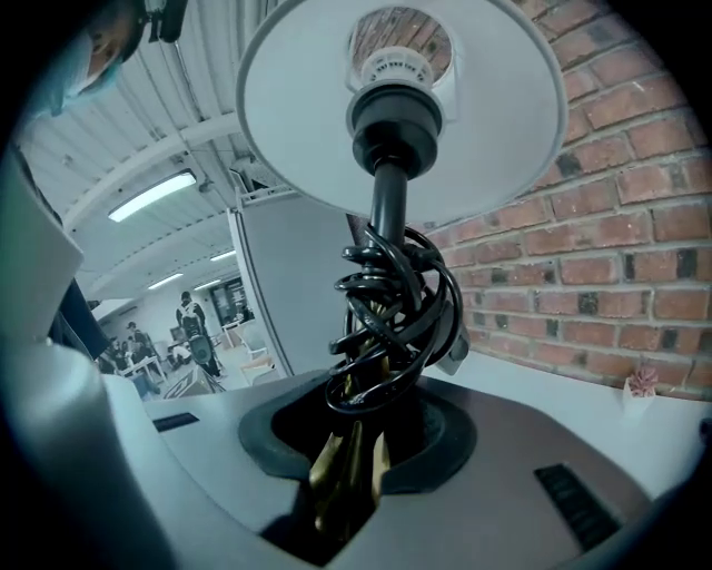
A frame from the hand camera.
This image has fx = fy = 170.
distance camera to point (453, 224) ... 39 cm
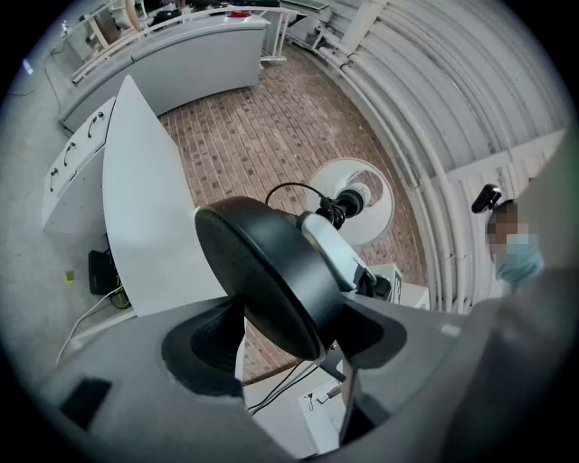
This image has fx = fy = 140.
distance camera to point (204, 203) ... 74 cm
